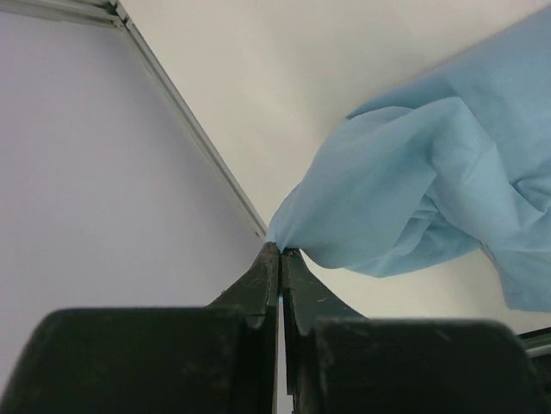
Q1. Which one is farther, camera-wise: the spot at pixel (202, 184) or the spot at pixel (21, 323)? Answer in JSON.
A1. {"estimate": "spot at pixel (202, 184)"}

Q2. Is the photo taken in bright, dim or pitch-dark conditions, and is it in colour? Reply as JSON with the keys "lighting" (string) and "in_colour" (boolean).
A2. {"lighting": "dim", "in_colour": true}

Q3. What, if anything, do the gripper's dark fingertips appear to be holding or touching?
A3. The fingertips appear to be pinching the end of a light blue cloth.

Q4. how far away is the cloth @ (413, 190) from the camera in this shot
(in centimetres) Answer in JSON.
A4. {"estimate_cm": 26.4}

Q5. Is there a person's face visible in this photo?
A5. No, there is no face visible in the photo.

